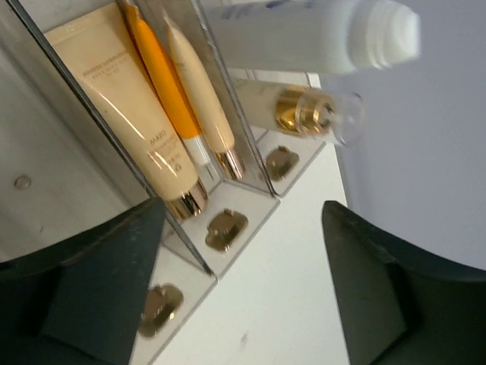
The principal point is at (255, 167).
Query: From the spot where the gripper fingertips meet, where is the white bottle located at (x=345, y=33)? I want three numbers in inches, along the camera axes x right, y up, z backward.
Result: (2.0, 3.3, -0.7)
